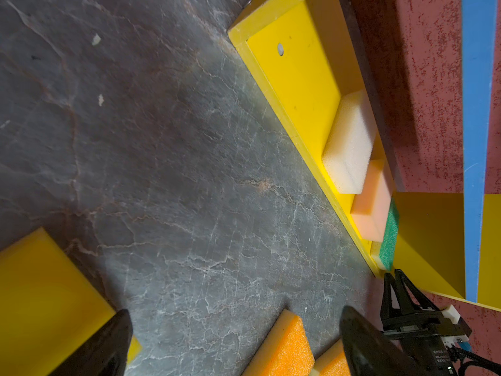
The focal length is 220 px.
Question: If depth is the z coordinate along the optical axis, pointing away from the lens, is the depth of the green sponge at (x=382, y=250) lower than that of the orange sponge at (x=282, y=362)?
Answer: No.

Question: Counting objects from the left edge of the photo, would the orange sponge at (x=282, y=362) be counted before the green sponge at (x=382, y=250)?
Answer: Yes.

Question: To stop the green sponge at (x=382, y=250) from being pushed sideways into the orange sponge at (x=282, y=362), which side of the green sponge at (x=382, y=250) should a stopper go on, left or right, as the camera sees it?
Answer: Left.

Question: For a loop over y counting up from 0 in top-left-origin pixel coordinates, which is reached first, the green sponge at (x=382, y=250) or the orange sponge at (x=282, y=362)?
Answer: The green sponge.

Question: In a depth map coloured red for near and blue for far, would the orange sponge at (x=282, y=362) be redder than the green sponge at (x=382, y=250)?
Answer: Yes.

